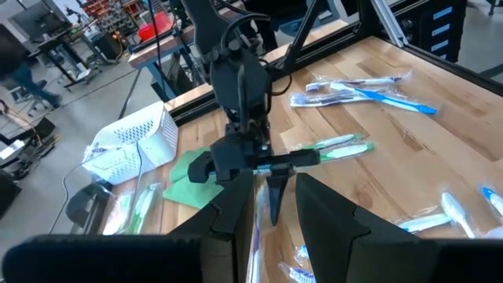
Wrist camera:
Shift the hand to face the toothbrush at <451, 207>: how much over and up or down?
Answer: 20.5 centimeters right and 10.3 centimeters down, roughly.
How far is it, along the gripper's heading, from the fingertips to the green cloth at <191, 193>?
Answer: About 29.4 centimeters along the axis.
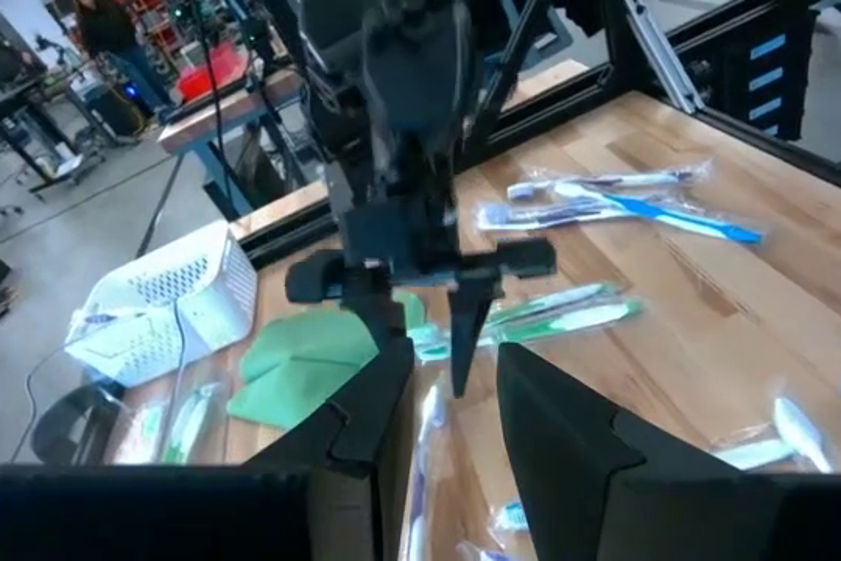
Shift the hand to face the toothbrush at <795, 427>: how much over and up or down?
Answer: 20.2 centimeters right and 11.4 centimeters down, roughly.
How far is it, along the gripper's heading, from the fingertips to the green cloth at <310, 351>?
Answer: About 34.0 centimeters along the axis.
